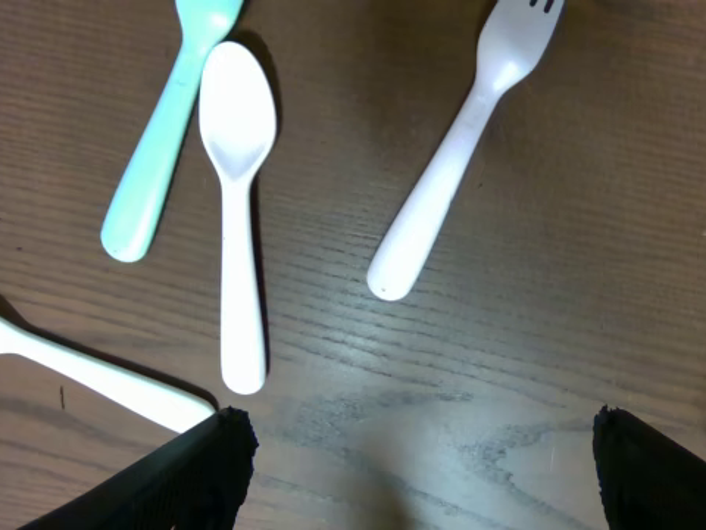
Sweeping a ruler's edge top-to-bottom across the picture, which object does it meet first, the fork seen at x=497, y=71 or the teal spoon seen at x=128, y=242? the fork
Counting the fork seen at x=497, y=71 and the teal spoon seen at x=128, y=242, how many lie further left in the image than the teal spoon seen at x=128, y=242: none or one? none
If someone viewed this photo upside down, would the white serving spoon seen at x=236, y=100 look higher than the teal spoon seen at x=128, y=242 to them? no
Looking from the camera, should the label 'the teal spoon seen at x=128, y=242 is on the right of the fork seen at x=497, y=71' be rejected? yes
